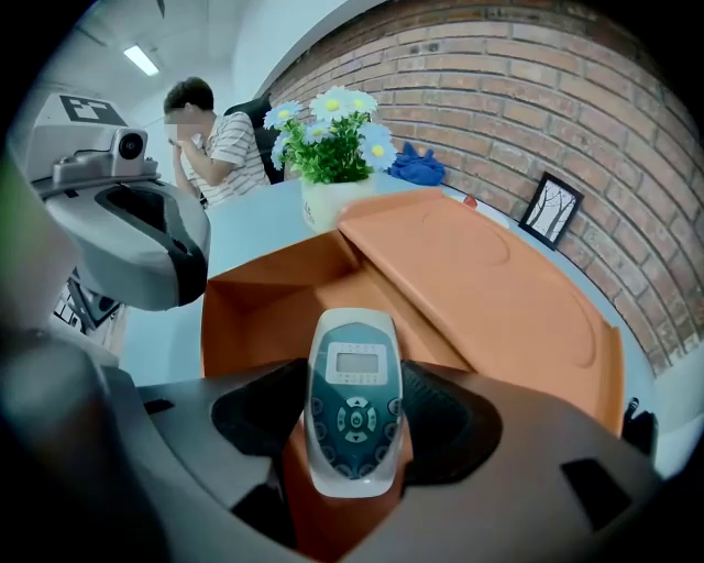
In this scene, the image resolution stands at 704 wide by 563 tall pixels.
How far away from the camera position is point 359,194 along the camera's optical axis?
0.189 meters

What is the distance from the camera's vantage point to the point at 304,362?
3.45 inches

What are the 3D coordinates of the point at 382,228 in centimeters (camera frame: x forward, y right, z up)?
(12.4, 2.2, 4.1)

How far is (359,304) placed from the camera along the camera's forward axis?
150 mm

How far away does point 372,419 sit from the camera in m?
0.072

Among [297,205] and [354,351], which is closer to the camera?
[354,351]

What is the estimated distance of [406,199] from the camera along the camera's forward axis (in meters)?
0.149

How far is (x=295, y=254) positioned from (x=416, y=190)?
136 millimetres

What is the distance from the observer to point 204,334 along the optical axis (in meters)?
0.077

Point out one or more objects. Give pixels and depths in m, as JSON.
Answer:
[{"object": "orange container", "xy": [485, 287], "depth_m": 0.086}]

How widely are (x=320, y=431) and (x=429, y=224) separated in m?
0.162

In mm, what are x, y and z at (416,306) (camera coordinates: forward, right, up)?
(84, 33, -13)

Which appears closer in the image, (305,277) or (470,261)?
(470,261)

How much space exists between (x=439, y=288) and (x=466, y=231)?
3.18 inches

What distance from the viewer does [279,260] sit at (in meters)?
0.128

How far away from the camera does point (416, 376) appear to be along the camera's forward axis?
73 millimetres

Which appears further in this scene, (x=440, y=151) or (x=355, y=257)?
(x=440, y=151)

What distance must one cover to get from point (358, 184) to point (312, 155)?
6.0cm
